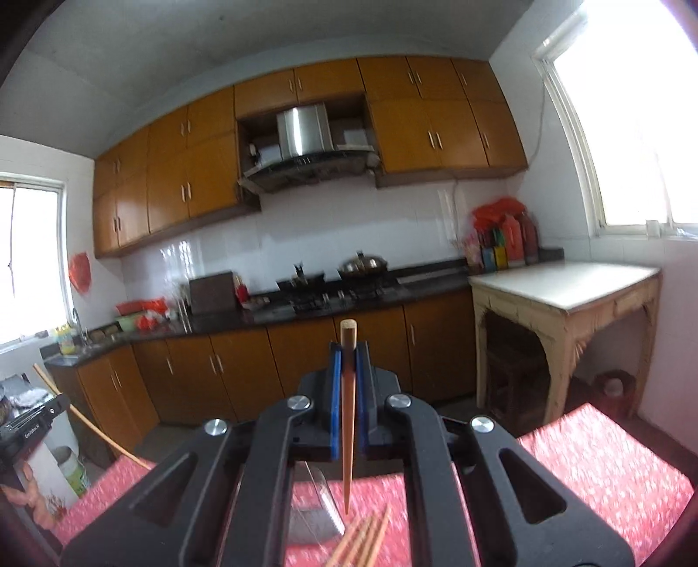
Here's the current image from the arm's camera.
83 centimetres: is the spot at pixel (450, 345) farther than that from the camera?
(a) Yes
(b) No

a

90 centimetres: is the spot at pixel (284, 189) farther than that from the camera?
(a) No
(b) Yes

b

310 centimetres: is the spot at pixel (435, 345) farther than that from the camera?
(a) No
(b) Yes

a

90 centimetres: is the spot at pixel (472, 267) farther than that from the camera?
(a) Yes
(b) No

a

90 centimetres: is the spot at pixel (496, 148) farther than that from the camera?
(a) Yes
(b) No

a

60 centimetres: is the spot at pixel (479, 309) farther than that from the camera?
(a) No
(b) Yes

b

